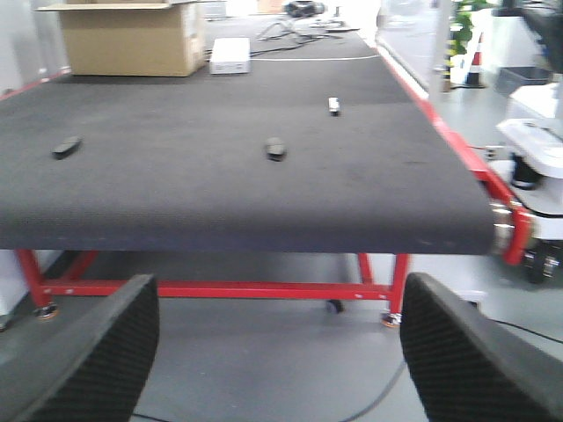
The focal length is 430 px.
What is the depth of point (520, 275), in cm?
179.2
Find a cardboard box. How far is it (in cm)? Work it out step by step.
Pixel: (133, 37)
Edge pixels: (63, 38), (205, 38)
Size in the image = 205 − 63 = 142 px
Real size ≈ 51.4 cm
Depth = focal length × real size / size in the image = 430 × 51.4 / 142 = 155.6 cm
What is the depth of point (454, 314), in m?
0.094
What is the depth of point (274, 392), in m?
1.310
